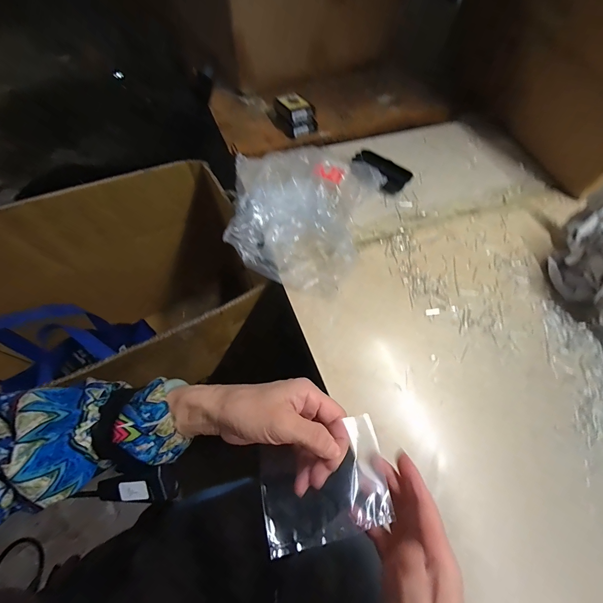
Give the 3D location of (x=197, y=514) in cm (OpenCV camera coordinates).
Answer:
(-15.1, 31.0, 44.8)

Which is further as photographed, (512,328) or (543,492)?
(512,328)

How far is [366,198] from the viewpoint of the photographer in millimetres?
537

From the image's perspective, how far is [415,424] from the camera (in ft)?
1.185

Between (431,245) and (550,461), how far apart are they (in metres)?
0.319

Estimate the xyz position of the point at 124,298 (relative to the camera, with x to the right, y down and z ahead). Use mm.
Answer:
(-460, -9, 798)

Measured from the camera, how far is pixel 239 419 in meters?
0.245

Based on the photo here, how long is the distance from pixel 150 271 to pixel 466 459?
77.3 cm

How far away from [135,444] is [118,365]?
21.3cm

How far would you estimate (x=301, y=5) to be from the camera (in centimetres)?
59.6

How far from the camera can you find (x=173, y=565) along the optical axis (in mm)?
381

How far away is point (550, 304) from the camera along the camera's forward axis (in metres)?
0.450

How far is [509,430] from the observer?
0.366 meters

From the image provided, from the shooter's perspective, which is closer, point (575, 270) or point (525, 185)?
point (575, 270)

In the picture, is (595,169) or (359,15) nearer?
(595,169)

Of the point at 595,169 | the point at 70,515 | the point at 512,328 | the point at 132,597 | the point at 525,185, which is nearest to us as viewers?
the point at 132,597

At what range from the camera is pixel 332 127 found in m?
0.631

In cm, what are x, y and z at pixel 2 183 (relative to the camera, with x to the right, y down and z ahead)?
(-139.6, -54.9, 143.7)

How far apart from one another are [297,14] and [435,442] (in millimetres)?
784

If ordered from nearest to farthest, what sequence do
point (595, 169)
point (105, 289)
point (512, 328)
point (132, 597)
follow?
1. point (132, 597)
2. point (512, 328)
3. point (595, 169)
4. point (105, 289)

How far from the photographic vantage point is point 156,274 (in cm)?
80.9

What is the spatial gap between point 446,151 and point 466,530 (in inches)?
24.88

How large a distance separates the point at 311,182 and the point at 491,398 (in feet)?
1.319
